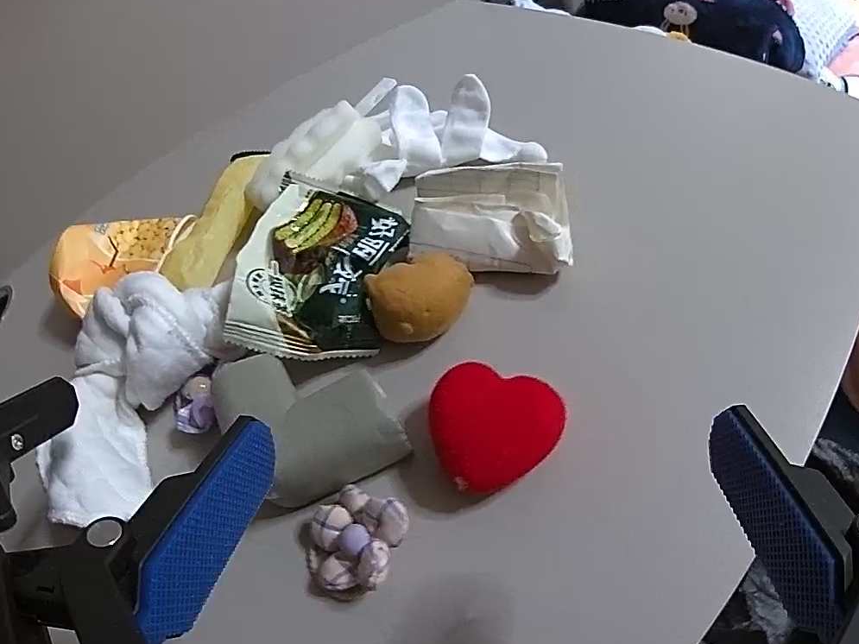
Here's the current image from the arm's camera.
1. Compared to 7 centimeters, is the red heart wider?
Nope
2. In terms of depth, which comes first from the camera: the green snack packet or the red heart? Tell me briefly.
Should be the red heart.
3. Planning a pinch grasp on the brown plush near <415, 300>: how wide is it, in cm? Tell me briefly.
Looks like 4.3 centimeters.
